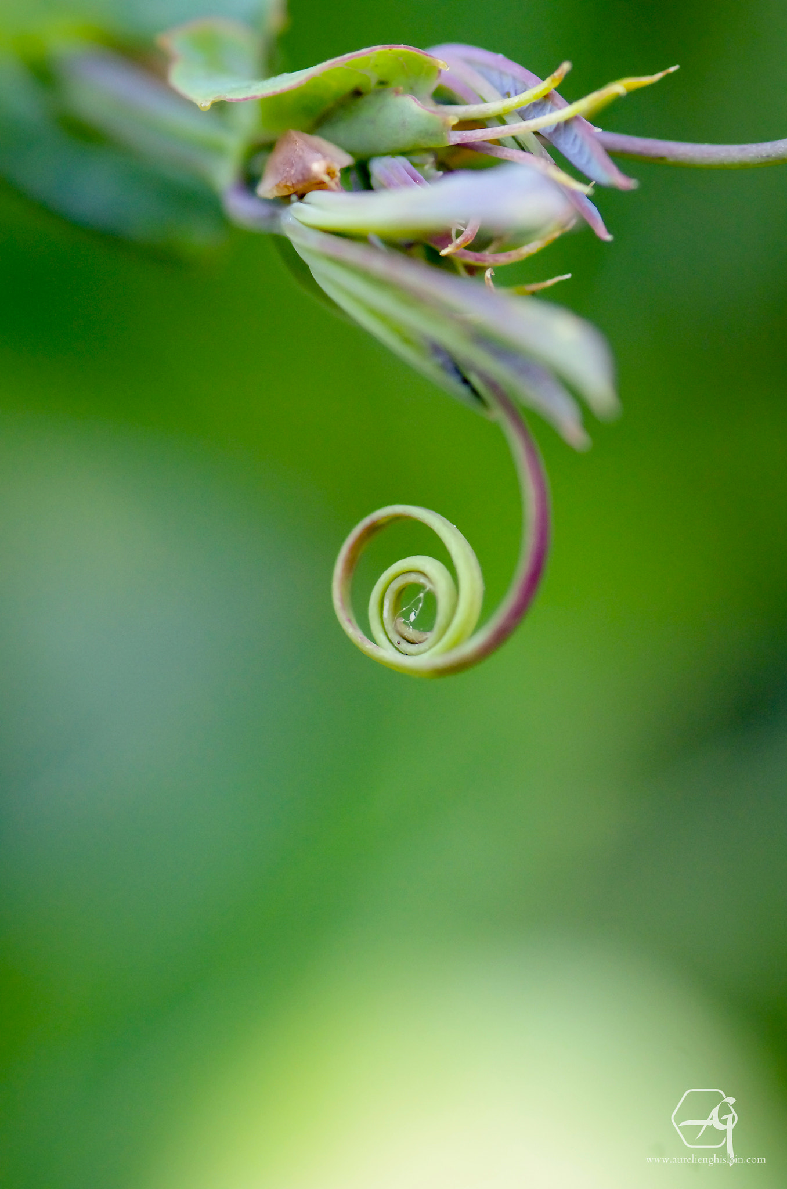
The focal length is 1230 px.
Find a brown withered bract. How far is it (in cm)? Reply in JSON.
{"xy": [302, 165], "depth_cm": 9.5}
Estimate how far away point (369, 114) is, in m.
0.10
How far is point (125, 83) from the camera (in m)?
0.13
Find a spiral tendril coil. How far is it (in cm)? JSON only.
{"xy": [440, 582], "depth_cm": 8.4}
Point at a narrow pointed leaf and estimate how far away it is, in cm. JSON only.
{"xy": [477, 314], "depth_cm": 7.3}
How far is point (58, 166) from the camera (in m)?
0.14
